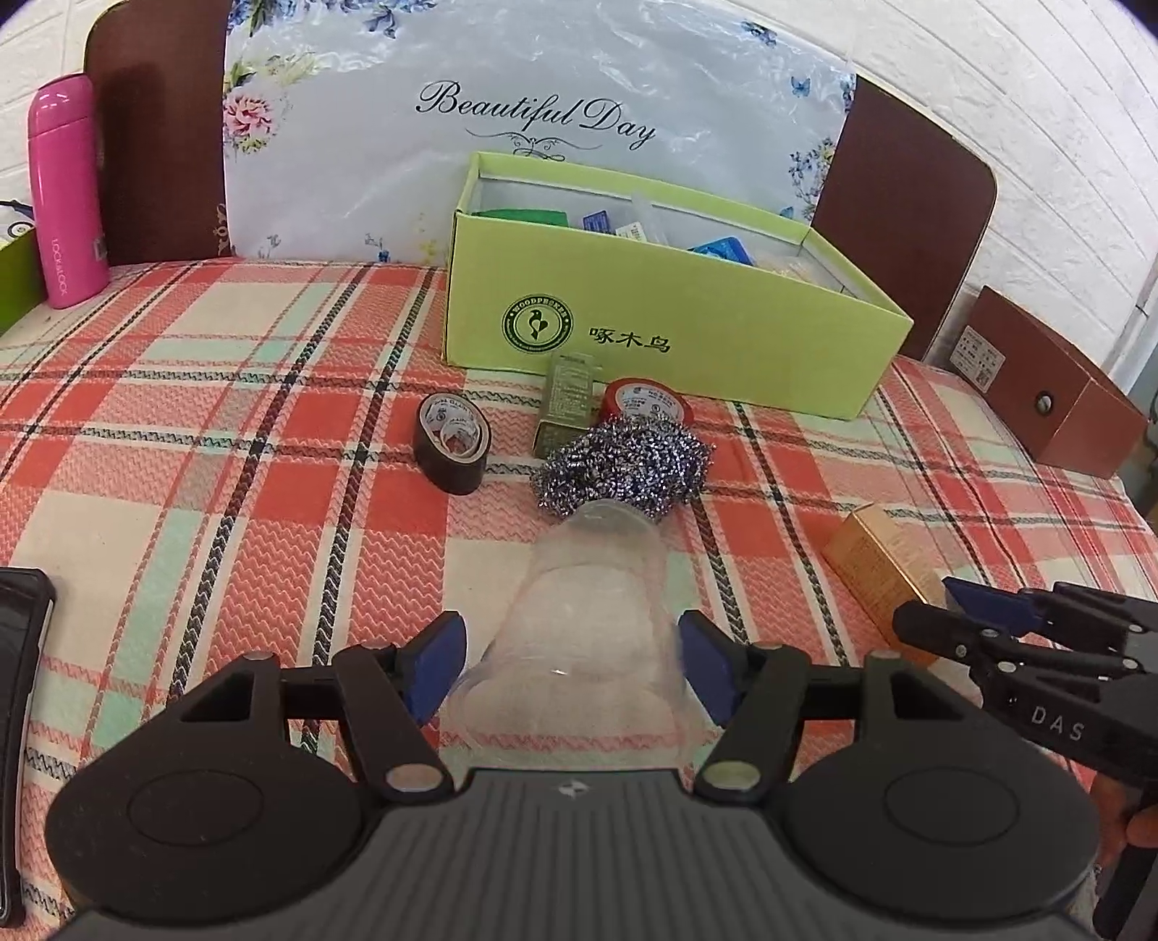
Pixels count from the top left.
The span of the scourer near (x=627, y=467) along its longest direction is 7 cm.
